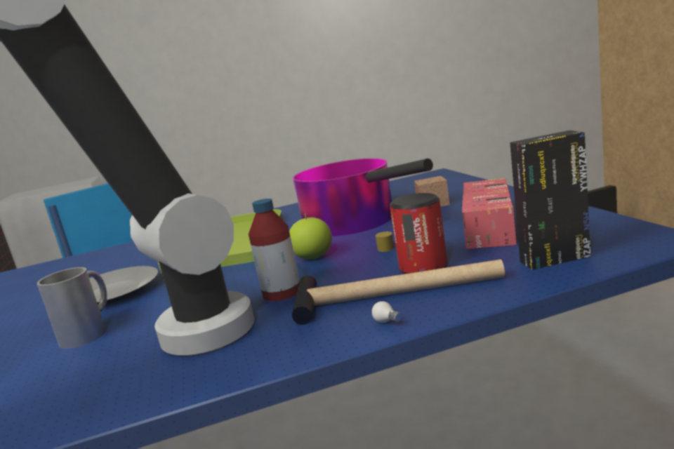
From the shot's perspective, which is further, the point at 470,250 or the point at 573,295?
the point at 470,250

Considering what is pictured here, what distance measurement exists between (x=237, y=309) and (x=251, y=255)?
0.295 meters

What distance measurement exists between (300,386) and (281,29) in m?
3.156

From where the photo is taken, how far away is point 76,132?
1.940 feet

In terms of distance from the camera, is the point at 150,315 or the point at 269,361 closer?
the point at 269,361

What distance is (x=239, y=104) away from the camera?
11.759 ft

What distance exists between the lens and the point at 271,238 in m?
0.770

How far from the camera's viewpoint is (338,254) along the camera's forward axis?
951mm

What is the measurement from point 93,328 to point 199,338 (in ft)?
0.695

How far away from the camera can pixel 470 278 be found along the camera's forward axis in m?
0.727

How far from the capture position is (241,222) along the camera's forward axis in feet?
4.221

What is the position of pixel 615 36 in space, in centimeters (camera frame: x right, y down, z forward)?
(128.8, -87.2, 246.5)

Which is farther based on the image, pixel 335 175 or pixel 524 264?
pixel 335 175

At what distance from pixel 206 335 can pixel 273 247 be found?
6.59 inches

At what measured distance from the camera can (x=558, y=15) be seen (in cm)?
312.7

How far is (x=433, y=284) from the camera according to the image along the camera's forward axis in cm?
73.0

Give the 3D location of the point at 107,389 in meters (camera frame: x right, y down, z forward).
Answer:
(-0.271, 0.195, 0.630)
